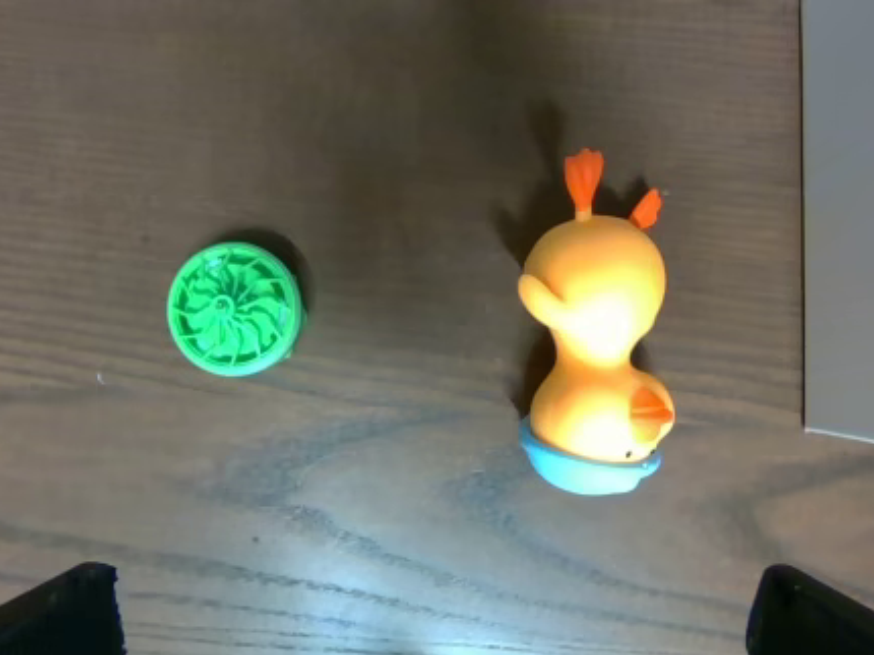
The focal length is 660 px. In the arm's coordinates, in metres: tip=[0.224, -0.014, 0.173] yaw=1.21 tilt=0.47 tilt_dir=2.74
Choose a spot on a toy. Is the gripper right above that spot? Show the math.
Toy: at (598, 420)
Spot straight below the gripper: (413, 454)
Gap right in the image ≈ 0.065 m
Gap up in the image ≈ 0.018 m
Image right, in the arm's axes = (cos(yaw), sin(yaw)) = (cos(1.21), sin(1.21)) = (0.353, 0.936)
Image up, in the arm's axes = (-sin(yaw), cos(yaw)) = (-0.936, 0.353)
Move = gap right * image right + gap up * image up = 0.065 * (0.353, 0.936) + 0.018 * (-0.936, 0.353) = (0.006, 0.067) m
Target = tip + move = (0.224, -0.014) + (0.006, 0.067) = (0.230, 0.053) m
Distance to move = sqrt(0.006^2 + 0.067^2) = 0.067 m
Lined up (within 0.02 m)? 0.067 >= 0.02, so no
